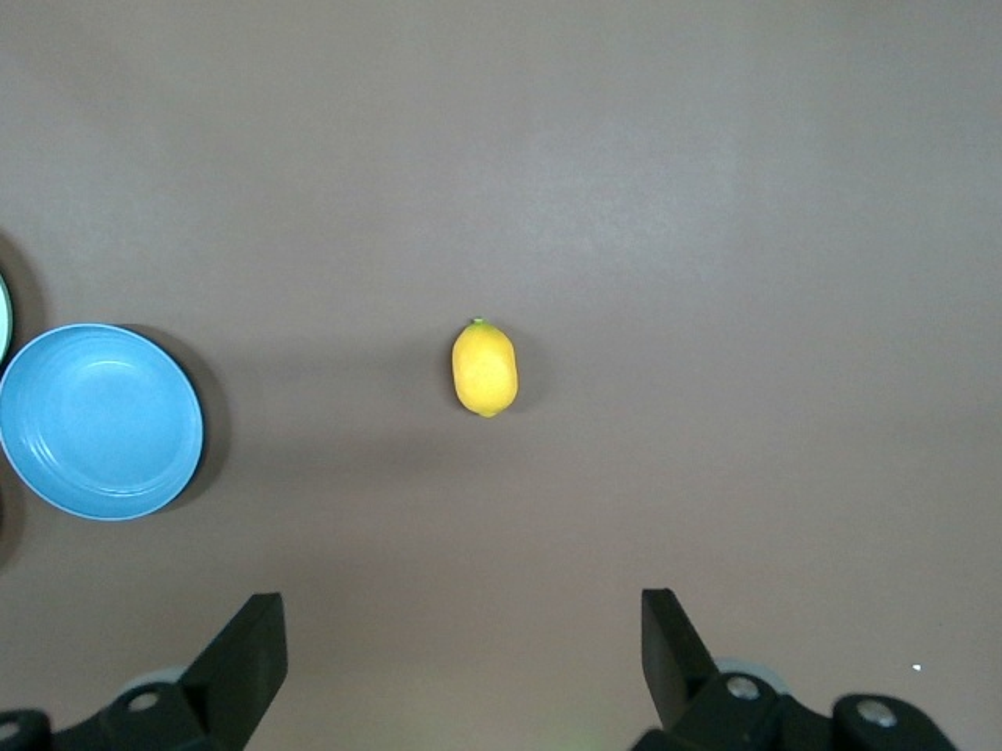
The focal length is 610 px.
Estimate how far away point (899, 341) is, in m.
0.602
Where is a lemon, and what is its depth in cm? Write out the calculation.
Pixel: (486, 374)
Endpoints: (478, 318), (490, 417)
Span in pixels = sqrt((490 - 478)^2 + (417 - 318)^2) = 100 px
Physical span: about 9.4 cm
Distance from the camera = focal length * physical span / span in pixels = 610 * 9.4 / 100 = 57.3 cm
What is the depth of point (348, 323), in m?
0.596
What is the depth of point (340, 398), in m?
0.610
